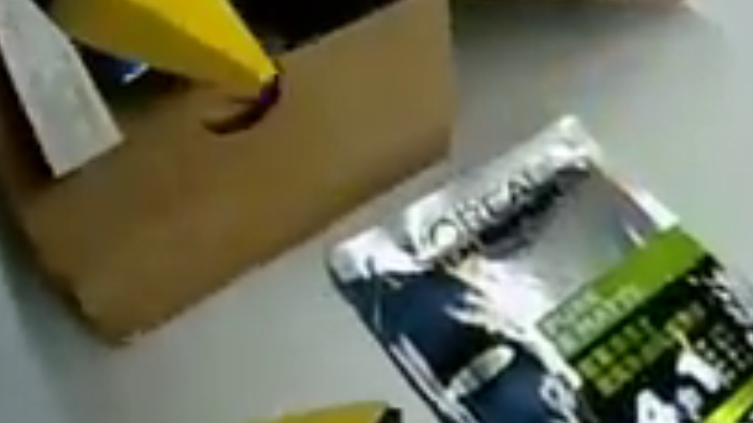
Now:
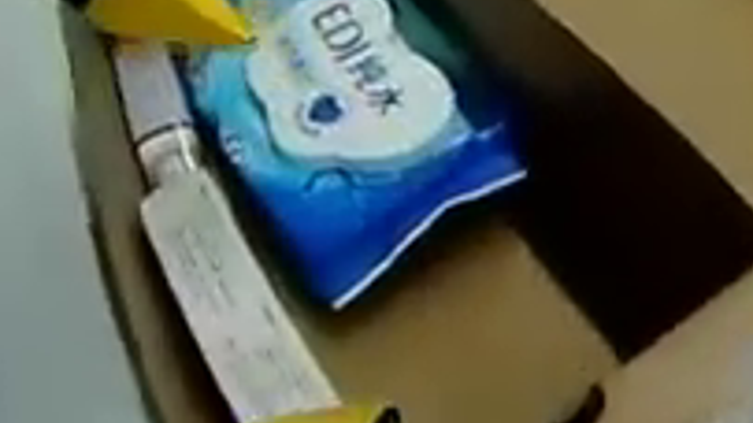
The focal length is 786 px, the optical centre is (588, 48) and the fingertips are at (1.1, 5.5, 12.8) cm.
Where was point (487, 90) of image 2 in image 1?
out of view
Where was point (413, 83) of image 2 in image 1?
out of view
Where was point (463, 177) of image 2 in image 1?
out of view
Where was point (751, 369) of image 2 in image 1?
[456, 133]
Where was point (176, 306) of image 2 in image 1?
[3, 66]
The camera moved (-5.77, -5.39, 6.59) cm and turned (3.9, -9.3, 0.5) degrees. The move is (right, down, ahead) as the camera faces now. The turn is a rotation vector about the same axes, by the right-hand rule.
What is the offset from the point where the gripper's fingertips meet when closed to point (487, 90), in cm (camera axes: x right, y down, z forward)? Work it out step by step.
In image 1: out of view, so can't triangulate
Depth by eye: about 30.5 cm
Right of the camera = (x - centre x) * depth / focal length = (487 - 588) * 30.5 / 786 = -3.9 cm
Down from the camera = (y - centre y) * depth / focal length = (90 - 48) * 30.5 / 786 = 1.6 cm
From the fingertips = (right, down, depth) - fingertips = (-3.9, 1.6, 30.5) - (1.1, 5.5, 12.8) = (-5.0, -3.9, 17.7) cm
Would closing now pinch that exact spot? no
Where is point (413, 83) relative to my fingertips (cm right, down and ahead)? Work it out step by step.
In image 1: out of view, so can't triangulate
Depth by eye: about 30.7 cm
Right of the camera: about -7.0 cm
Down from the camera: about 1.4 cm
From the fingertips = (right, down, depth) - fingertips = (-7.0, 1.4, 30.7) - (1.1, 5.5, 12.8) = (-8.1, -4.1, 17.9) cm
Would closing now pinch that exact spot? no
